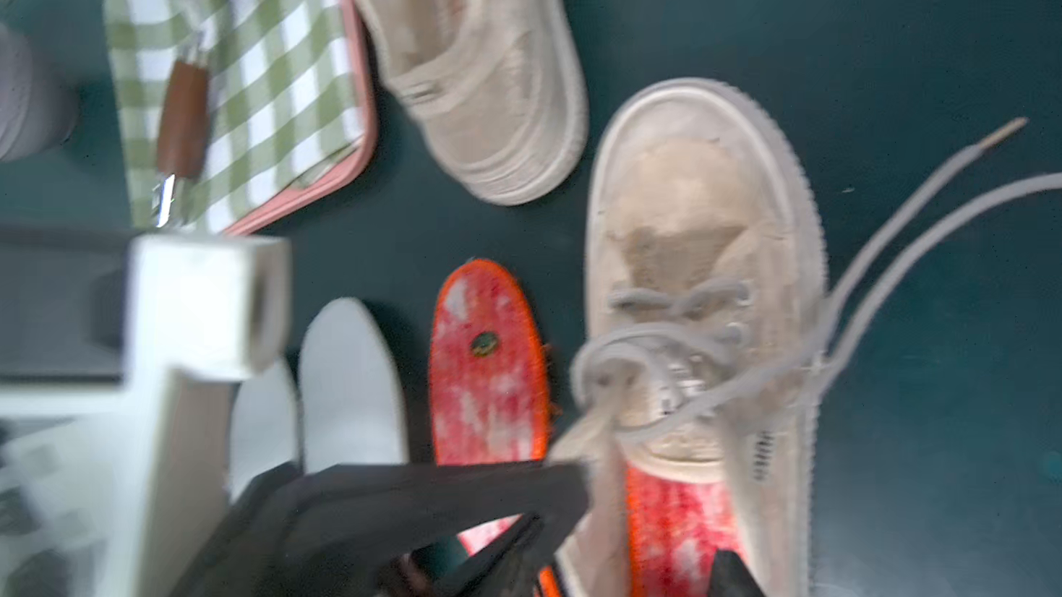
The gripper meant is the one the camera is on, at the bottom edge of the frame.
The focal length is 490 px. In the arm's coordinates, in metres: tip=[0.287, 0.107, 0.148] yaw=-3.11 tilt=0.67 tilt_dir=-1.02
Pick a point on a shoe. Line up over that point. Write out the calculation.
Shoe: at (706, 239)
Going straight down, the gripper lands at: (700, 481)
Gap right in the image ≈ 0.003 m
Gap up in the image ≈ 0.087 m
Image right, in the arm's axes = (cos(yaw), sin(yaw)) = (cos(-3.11), sin(-3.11)) = (-1.000, -0.032)
Image up, in the arm's axes = (-sin(yaw), cos(yaw)) = (0.032, -1.000)
Move = gap right × image right + gap up × image up = 0.003 × (-1.000, -0.032) + 0.087 × (0.032, -1.000) = (0.000, -0.087) m
Target = tip + move = (0.287, 0.107) + (0.000, -0.087) = (0.287, 0.020) m
Distance to move = √(0.000² + (-0.087)²) = 0.087 m
Lined up already (within 0.02 m)? 0.087 ≥ 0.02, so no
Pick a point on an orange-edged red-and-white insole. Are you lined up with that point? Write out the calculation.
Orange-edged red-and-white insole: at (489, 384)
Going straight down, the gripper lands at: (700, 481)
Gap right in the image ≈ -0.120 m
Gap up in the image ≈ 0.031 m
Image right, in the arm's axes = (cos(yaw), sin(yaw)) = (cos(-3.11), sin(-3.11)) = (-1.000, -0.032)
Image up, in the arm's axes = (-sin(yaw), cos(yaw)) = (0.032, -1.000)
Move = gap right × image right + gap up × image up = -0.120 × (-1.000, -0.032) + 0.031 × (0.032, -1.000) = (0.121, -0.027) m
Target = tip + move = (0.287, 0.107) + (0.121, -0.027) = (0.408, 0.080) m
Distance to move = √(0.121² + (-0.027)²) = 0.124 m
Lined up (within 0.02 m)? 0.124 ≥ 0.02, so no
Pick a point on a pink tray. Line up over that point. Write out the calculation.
Pink tray: at (291, 197)
Going straight down, the gripper lands at: (700, 481)
Gap right in the image ≈ -0.274 m
Gap up in the image ≈ 0.143 m
Image right, in the arm's axes = (cos(yaw), sin(yaw)) = (cos(-3.11), sin(-3.11)) = (-1.000, -0.032)
Image up, in the arm's axes = (-sin(yaw), cos(yaw)) = (0.032, -1.000)
Move = gap right × image right + gap up × image up = -0.274 × (-1.000, -0.032) + 0.143 × (0.032, -1.000) = (0.279, -0.134) m
Target = tip + move = (0.287, 0.107) + (0.279, -0.134) = (0.566, -0.027) m
Distance to move = √(0.279² + (-0.134)²) = 0.310 m
Lined up already (within 0.02 m)? 0.310 ≥ 0.02, so no
